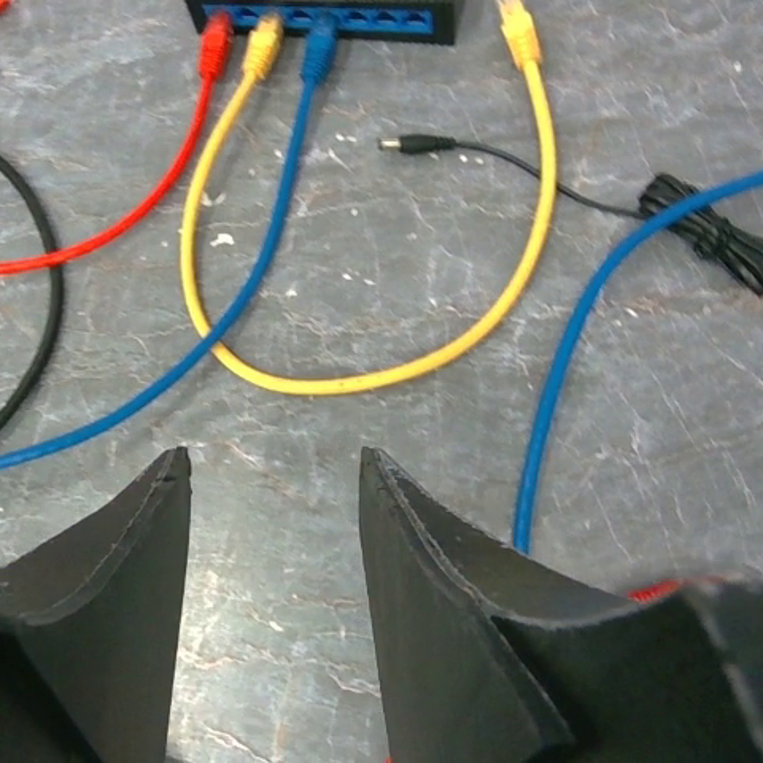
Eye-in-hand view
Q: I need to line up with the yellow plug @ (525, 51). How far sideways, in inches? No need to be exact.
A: Should be 4 in to the right.
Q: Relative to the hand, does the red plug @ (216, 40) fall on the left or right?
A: That's left.
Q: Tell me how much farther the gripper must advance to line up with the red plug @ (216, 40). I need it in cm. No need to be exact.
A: I'd say 28 cm.
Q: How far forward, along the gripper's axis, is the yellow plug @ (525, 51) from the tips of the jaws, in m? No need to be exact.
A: 0.23 m along the approach axis.
